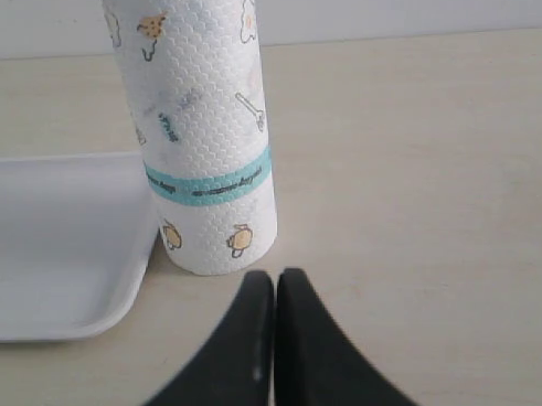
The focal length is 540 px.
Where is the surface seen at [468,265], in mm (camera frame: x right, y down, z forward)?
(126, 40, 351)

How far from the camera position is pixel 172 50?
27.2cm

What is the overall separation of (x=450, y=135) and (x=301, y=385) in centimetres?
42.9

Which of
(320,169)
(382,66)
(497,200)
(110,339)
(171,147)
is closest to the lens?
(171,147)

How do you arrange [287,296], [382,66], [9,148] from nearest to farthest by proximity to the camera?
[287,296] < [9,148] < [382,66]

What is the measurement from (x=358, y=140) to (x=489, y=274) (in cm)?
17.8

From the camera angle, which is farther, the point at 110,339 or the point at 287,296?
the point at 110,339

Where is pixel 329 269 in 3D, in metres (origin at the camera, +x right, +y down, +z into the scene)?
(0.038, 0.044, 0.361)

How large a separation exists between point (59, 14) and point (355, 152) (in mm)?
434

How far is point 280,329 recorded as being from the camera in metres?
0.10

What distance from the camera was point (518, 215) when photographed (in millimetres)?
381

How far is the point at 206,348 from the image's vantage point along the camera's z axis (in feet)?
0.28

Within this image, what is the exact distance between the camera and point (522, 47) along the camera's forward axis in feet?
1.93

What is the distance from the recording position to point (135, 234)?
407mm

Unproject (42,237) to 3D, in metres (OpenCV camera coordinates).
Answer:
(-0.171, 0.026, 0.416)

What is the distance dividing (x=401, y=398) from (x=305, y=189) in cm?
36.0

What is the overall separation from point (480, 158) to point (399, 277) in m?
0.15

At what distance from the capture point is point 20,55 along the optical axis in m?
0.71

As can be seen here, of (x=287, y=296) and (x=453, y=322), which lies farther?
(x=453, y=322)

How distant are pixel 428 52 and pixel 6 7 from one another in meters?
0.51

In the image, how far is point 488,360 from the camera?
29.7cm

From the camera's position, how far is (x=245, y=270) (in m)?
0.37
